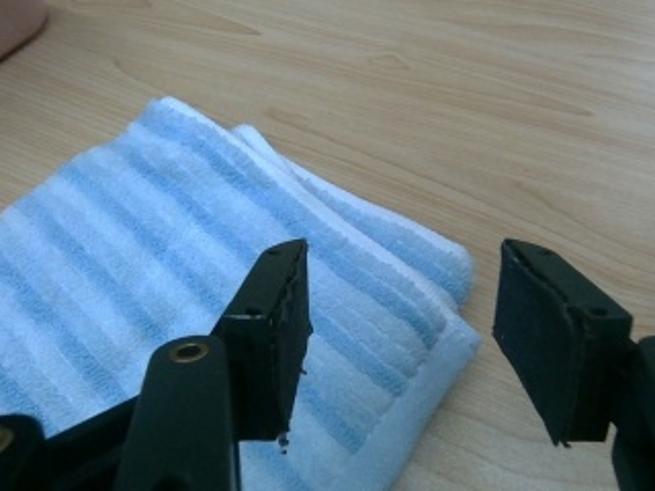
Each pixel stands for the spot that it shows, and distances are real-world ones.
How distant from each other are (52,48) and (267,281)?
0.238 meters

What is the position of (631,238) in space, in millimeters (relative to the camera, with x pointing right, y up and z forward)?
(117, 3, 161)

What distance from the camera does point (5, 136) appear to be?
0.689ft

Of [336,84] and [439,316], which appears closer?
[439,316]

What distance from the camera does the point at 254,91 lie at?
0.717ft

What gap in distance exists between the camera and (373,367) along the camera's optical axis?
0.126 meters

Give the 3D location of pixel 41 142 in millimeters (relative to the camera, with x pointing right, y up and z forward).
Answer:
(-125, 46, 207)

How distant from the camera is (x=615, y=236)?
16.2 cm

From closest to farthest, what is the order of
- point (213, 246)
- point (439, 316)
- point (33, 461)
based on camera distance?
point (33, 461)
point (439, 316)
point (213, 246)

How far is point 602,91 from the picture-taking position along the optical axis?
20.7 cm

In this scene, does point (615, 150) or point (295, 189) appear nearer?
point (295, 189)

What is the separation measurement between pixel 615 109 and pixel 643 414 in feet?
0.628

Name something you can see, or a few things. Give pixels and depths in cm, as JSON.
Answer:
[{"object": "towel", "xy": [168, 277], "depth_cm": 14.7}]

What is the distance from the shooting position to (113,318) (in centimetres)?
14.0

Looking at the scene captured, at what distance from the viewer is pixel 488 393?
0.135m

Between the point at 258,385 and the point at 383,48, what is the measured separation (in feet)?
0.685

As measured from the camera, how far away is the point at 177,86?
223 millimetres

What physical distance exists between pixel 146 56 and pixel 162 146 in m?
0.096
